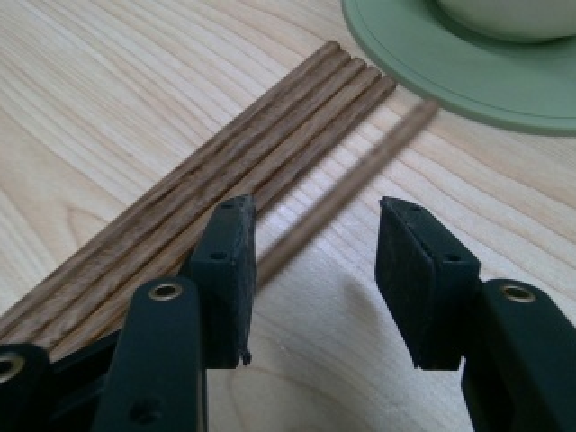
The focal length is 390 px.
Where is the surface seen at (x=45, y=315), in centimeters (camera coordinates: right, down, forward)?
(-6.7, 2.8, 10.7)

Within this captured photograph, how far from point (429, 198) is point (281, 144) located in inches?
2.14

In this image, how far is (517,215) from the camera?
13.2 cm

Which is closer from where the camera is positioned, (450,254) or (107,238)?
(450,254)

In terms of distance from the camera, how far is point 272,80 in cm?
16.2

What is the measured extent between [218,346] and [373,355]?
0.052 metres

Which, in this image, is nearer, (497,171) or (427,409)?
(427,409)

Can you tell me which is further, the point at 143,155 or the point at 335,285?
the point at 143,155

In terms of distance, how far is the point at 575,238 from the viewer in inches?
5.05

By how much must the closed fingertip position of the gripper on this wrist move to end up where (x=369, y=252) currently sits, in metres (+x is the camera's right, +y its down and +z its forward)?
(0.018, 0.005, 0.011)

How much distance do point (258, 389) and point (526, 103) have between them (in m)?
0.144

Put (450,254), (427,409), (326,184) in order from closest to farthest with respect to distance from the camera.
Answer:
(450,254), (427,409), (326,184)

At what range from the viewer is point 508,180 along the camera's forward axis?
13.9 centimetres

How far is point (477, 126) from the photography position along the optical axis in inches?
5.98

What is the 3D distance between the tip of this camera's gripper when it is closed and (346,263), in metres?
0.016

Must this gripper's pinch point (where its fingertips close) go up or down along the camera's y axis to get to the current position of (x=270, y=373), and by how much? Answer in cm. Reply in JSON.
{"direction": "down", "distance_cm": 3.6}

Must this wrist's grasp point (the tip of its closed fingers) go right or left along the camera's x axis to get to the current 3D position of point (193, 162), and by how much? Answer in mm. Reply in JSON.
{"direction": "left", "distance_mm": 40}

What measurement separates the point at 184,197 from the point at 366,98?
79 mm

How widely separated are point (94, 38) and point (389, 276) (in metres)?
0.166

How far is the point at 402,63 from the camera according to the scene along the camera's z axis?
0.163 m

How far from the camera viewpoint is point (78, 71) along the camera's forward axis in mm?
162

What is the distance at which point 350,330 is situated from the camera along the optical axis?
11.2 cm

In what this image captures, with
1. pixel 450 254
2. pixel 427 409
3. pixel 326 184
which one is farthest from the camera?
pixel 326 184

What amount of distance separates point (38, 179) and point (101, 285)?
0.052 meters

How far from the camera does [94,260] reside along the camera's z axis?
115 millimetres

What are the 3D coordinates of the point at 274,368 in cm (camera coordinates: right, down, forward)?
(-0.4, 4.1, 10.6)

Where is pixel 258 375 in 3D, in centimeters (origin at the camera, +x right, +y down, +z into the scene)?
(-0.8, 4.3, 10.5)
